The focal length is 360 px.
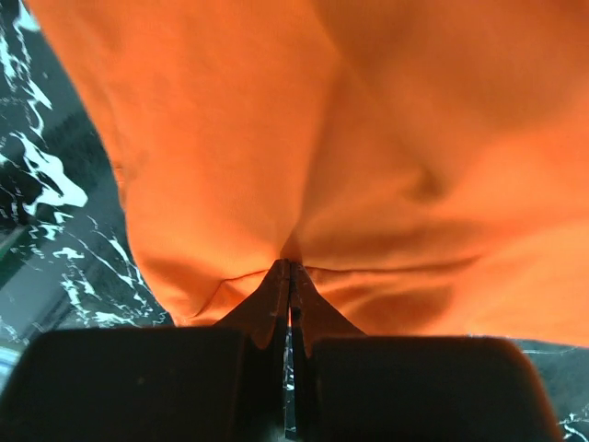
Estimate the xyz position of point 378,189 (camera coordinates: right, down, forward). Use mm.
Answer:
(27, -11, 116)

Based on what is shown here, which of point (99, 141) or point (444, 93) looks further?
point (99, 141)

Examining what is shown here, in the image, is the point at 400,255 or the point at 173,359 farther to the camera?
the point at 400,255

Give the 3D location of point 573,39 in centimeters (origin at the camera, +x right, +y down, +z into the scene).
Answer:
(6.1, -4.1, 7.9)

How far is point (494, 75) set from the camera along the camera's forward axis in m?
0.09

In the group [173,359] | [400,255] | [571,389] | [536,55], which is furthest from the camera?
[571,389]

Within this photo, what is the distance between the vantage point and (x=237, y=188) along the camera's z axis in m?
0.13

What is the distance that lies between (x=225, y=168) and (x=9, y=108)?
88 mm

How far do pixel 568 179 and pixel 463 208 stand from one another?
28 mm

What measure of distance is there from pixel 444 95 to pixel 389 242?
0.172 feet

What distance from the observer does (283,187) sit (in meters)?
0.12

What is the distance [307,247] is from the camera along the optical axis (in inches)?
5.39

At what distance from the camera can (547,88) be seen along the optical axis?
0.09 metres

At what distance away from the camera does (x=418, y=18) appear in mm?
82

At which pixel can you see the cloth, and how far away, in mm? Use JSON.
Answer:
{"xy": [276, 166], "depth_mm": 119}

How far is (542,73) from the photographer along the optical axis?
0.277 feet

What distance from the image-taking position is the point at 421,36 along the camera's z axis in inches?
3.34

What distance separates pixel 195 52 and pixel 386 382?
0.10 meters
